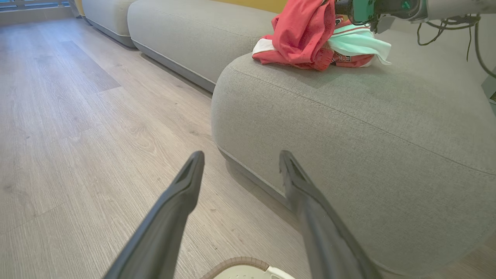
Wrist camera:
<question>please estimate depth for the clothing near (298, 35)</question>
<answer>32.7 centimetres</answer>
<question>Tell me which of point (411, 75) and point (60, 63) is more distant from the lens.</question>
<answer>point (60, 63)</answer>
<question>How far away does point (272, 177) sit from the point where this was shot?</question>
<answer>42.5 centimetres</answer>
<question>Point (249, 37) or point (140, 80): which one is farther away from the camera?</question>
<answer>point (140, 80)</answer>
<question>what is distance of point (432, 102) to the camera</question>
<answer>29.2 centimetres</answer>
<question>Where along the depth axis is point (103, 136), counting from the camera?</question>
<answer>70.0 centimetres</answer>
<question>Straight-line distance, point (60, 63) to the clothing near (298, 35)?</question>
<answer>160.7 centimetres</answer>
